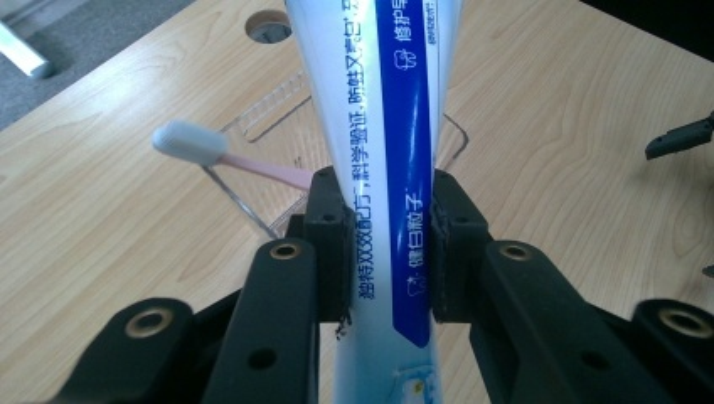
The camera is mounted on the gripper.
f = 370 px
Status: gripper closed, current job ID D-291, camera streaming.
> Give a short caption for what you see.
Gripper holding a toothpaste tube
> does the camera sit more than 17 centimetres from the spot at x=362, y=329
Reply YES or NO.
NO
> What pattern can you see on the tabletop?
The tabletop has a light brown wood-grain pattern.
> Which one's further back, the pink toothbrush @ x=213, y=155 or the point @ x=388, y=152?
the pink toothbrush
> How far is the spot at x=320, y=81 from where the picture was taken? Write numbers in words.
nine centimetres
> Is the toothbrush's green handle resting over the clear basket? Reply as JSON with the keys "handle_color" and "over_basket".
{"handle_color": "pink, not green", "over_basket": true}
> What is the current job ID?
D-291
